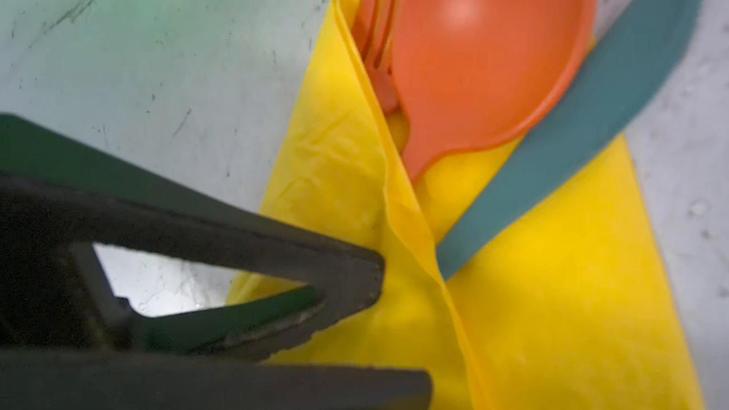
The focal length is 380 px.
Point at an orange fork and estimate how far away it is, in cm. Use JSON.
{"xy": [372, 26], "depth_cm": 9.7}
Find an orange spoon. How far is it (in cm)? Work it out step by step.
Location: (497, 8)
Endpoints: (391, 45), (588, 45)
Size in pixels = 588 − 391 = 197 px
True size ≈ 4.0 cm
Depth = focal length × true size ÷ size in pixels = 380 × 4.0 ÷ 197 = 7.7 cm
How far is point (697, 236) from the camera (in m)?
0.07
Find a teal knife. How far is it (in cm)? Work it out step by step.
Location: (635, 57)
Endpoints: (565, 94), (616, 135)
Size in pixels = √((616 − 565)² + (135 − 94)²) = 65 px
True size ≈ 1.2 cm
Depth = focal length × true size ÷ size in pixels = 380 × 1.2 ÷ 65 = 7.0 cm
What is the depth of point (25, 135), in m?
0.06
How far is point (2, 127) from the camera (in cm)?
6.4
